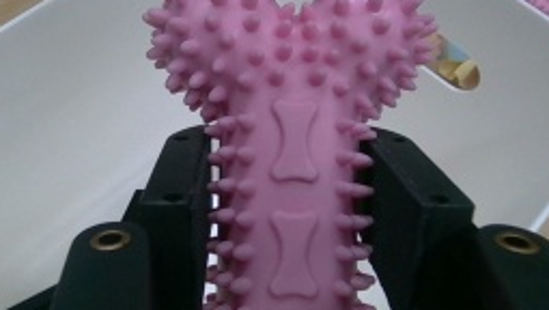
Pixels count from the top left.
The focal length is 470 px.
Please give distance of the point at (181, 265) from the point at (453, 143).
a) 0.21 m b) 0.35 m
Answer: a) 0.21 m
I want to know how far the point at (100, 285) is from the camera.
a) 0.28 m b) 0.10 m c) 0.17 m d) 0.06 m
Answer: d) 0.06 m
Please give distance of the point at (377, 57) from the point at (100, 285).
a) 0.14 m b) 0.09 m c) 0.06 m d) 0.04 m
Answer: c) 0.06 m
How far into the scene is the point at (349, 11), counting from the camera?
a) 0.02 m b) 0.04 m c) 0.09 m
Answer: c) 0.09 m
Is it the case that the point at (227, 44) lies farther from the camera than the point at (453, 143)?
a) Yes b) No
Answer: b) No
What's the camera depth reading for the point at (377, 57)?
a) 0.06 m b) 0.09 m
Answer: b) 0.09 m
